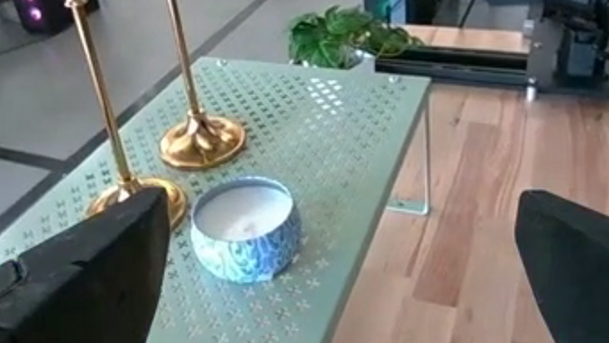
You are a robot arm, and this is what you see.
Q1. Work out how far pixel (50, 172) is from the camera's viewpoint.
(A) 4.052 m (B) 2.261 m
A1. B

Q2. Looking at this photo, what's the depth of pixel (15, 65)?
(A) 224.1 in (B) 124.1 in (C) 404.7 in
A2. B

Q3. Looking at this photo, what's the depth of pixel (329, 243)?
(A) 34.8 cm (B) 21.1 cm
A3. A

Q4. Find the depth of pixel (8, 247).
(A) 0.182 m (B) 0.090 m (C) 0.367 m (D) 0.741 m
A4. C

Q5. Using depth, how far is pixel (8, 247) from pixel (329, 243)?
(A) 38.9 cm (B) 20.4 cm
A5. B

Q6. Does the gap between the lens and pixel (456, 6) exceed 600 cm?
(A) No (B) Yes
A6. A

